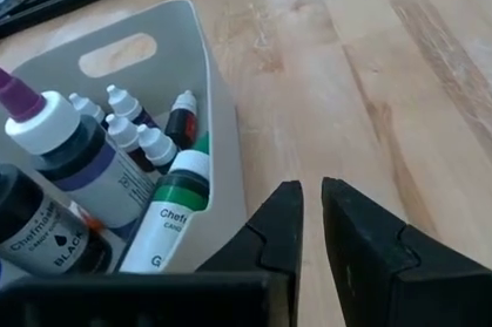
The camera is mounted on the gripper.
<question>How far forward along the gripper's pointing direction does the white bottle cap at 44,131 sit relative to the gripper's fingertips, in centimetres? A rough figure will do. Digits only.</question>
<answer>5</answer>
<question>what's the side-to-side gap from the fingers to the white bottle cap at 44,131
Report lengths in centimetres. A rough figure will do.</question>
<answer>11 to the left</answer>
